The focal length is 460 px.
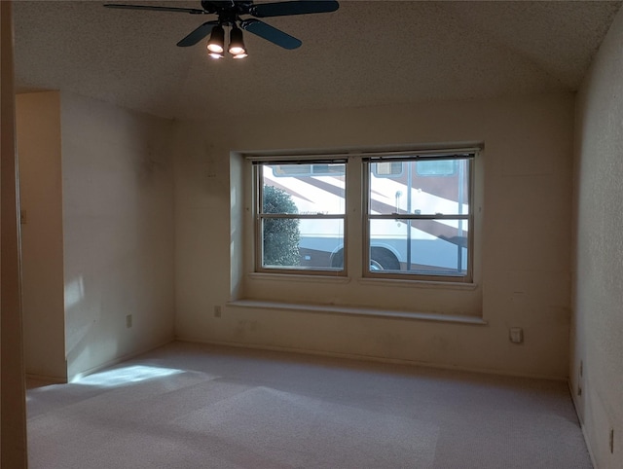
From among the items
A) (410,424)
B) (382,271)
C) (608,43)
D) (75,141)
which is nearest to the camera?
(608,43)

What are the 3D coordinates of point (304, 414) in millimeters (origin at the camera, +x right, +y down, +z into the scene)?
(-50, 1225, 3143)

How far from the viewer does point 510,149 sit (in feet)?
12.7

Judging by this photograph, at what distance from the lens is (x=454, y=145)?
13.8ft

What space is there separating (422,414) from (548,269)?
165 cm

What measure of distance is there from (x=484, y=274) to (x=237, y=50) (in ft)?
9.04

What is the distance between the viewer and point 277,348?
4.65m

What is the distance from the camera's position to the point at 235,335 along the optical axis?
15.9 feet

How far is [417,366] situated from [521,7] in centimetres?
292

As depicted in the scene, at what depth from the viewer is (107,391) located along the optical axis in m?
3.56

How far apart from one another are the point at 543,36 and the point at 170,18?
251cm

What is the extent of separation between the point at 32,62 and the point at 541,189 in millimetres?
4027

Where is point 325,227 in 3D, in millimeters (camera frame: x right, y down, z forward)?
(147, -76, 4840)

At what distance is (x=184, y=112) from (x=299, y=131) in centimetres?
123

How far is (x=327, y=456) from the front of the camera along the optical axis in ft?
8.47

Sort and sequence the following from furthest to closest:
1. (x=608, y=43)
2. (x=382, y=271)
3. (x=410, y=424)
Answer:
(x=382, y=271) → (x=410, y=424) → (x=608, y=43)

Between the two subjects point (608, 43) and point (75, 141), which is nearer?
point (608, 43)

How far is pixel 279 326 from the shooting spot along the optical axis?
4641mm

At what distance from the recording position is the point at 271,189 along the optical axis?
16.5ft

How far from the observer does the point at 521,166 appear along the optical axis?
384 cm

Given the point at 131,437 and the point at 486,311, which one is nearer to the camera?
the point at 131,437

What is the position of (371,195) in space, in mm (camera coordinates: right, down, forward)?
(603, -397, 4664)

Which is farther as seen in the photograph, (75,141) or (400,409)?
(75,141)
